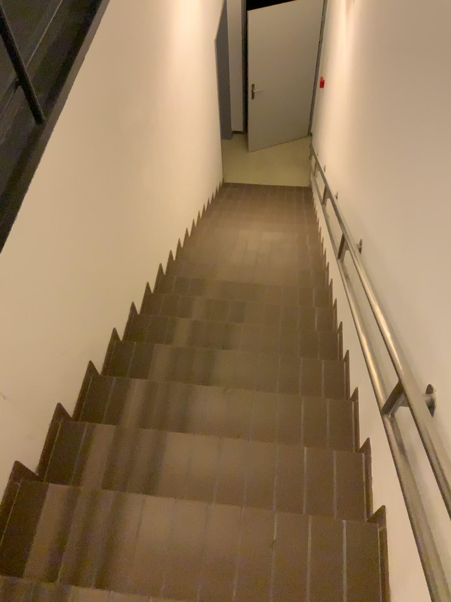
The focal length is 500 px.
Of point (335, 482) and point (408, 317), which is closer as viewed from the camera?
point (408, 317)

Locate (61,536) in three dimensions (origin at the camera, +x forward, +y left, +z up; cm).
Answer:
(156, 51, -75)

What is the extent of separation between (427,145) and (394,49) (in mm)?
679

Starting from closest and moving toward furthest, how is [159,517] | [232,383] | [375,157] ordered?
[159,517], [375,157], [232,383]

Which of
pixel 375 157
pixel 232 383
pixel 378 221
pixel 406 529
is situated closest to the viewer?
pixel 406 529

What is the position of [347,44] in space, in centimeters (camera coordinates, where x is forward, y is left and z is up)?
(335, -82, 166)

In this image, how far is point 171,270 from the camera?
12.0 feet

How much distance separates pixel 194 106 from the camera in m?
4.47

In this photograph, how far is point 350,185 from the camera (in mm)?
2850

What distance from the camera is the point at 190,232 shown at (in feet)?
14.6

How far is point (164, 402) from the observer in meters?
2.22

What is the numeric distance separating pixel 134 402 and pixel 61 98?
1242 millimetres

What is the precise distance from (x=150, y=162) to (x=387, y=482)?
7.48 feet

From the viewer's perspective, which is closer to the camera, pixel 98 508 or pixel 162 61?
pixel 98 508

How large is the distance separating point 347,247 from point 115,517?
168cm

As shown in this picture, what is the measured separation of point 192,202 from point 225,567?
3.55 metres

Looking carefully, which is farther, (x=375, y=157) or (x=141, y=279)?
(x=141, y=279)

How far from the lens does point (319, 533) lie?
5.08 ft

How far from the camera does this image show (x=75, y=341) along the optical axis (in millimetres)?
2045

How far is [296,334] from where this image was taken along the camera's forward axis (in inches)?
110

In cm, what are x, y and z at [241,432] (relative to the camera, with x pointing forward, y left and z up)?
(203, -7, -56)

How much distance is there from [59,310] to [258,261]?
225 cm

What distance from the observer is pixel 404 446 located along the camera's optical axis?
50.6 inches
